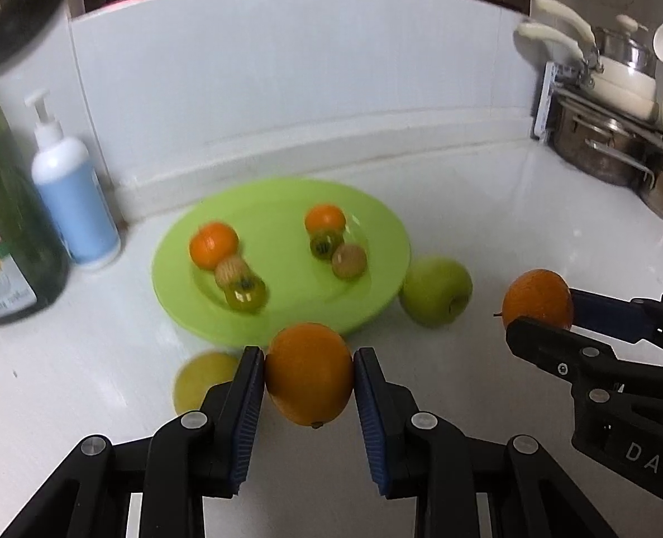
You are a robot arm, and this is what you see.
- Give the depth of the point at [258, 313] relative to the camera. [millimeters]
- 243 mm
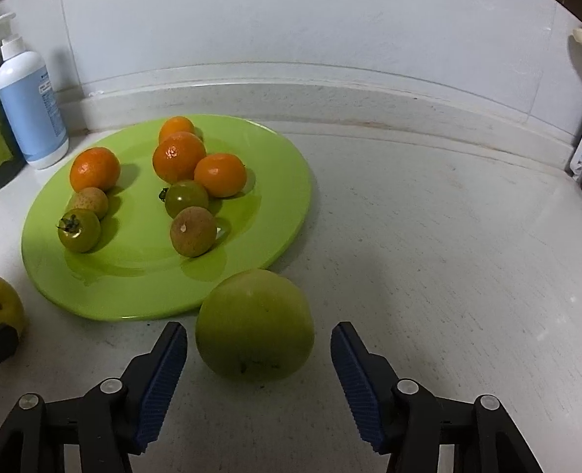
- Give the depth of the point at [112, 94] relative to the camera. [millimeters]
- 276 mm
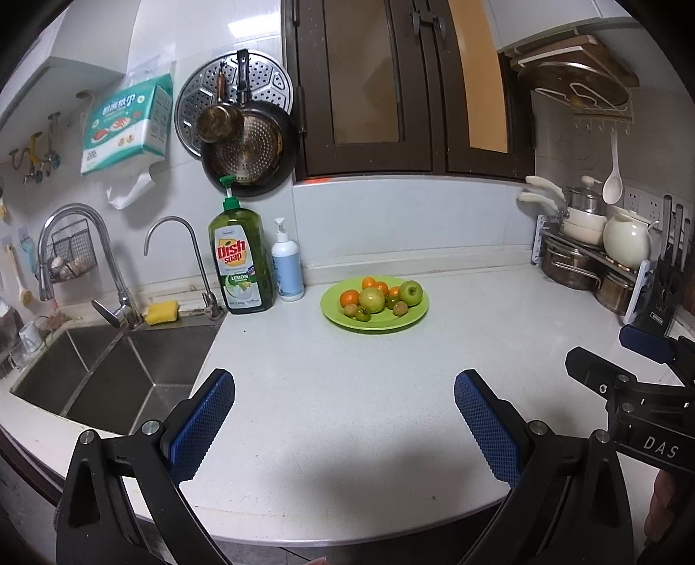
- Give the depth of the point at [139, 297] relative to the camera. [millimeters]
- 627 mm
